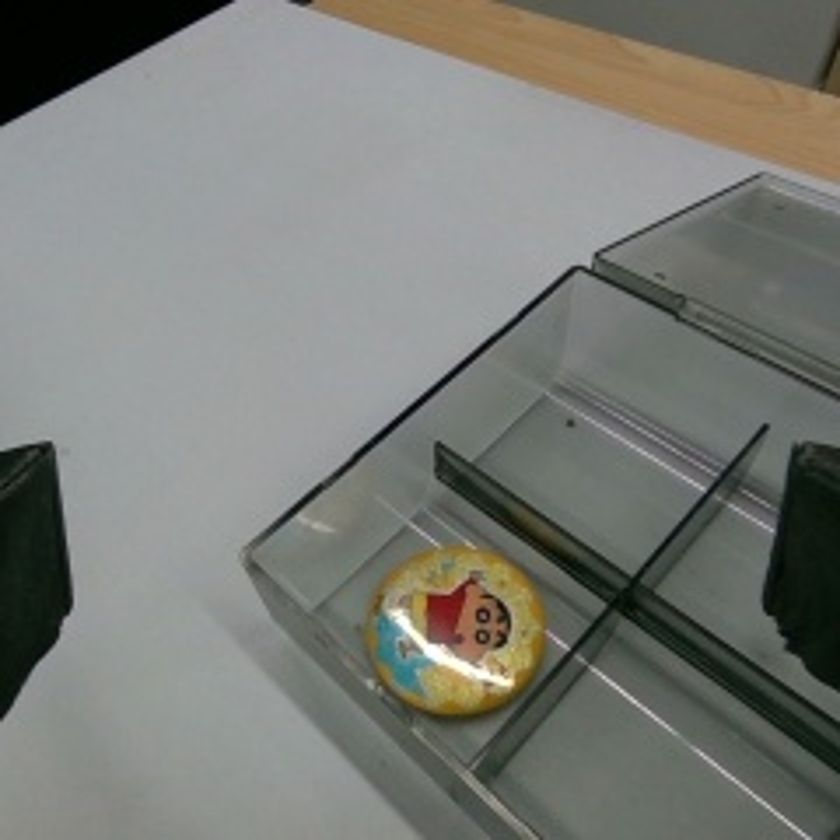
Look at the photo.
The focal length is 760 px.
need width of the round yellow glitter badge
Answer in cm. 4.4 cm
